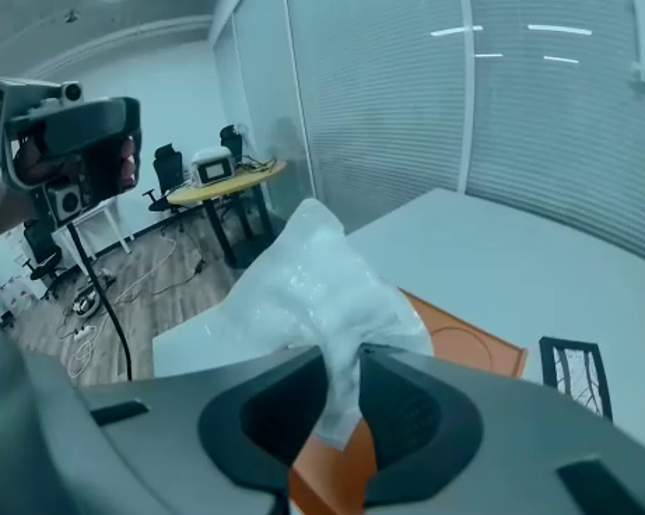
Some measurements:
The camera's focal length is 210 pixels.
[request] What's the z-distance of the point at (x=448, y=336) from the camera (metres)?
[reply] 0.22 metres
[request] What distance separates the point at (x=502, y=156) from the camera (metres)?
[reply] 0.52 metres
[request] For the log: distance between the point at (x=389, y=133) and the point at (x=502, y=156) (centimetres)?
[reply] 50 centimetres
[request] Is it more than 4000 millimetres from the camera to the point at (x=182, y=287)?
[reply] No
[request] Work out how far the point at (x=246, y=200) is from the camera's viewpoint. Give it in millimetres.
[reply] 3007 millimetres
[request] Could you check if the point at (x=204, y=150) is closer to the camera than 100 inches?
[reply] Yes
